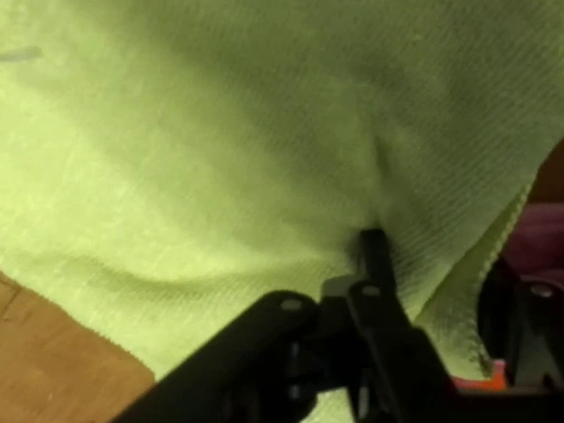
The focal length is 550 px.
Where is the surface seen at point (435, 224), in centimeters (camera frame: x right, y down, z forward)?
(4.1, 0.3, 14.1)

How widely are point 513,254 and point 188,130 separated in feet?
0.352

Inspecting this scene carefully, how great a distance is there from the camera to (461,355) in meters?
0.150

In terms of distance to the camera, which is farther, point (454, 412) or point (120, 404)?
point (120, 404)

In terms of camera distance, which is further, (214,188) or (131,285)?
(131,285)

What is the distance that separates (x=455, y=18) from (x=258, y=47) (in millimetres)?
50

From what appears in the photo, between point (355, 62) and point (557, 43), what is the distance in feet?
0.158

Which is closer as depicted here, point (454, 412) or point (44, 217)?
point (454, 412)

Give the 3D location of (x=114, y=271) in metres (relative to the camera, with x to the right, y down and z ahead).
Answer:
(-0.056, 0.020, 0.190)

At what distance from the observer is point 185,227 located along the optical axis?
0.563ft

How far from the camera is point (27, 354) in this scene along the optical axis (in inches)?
9.31

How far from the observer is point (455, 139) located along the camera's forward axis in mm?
135

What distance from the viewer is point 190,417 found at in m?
0.089

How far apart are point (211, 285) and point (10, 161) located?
7.4 centimetres

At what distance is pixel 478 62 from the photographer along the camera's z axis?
127 mm

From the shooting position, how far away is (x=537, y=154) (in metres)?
0.129

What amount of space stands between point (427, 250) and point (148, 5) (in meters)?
0.096

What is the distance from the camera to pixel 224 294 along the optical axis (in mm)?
177

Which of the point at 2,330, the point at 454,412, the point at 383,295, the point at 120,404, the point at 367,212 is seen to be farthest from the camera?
the point at 120,404

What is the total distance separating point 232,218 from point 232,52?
50 mm

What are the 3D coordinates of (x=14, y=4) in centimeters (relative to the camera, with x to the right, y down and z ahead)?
(-7.1, -5.5, 15.0)

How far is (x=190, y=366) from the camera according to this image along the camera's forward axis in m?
0.102

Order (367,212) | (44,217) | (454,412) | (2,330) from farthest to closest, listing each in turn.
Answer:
(2,330) > (44,217) > (367,212) > (454,412)
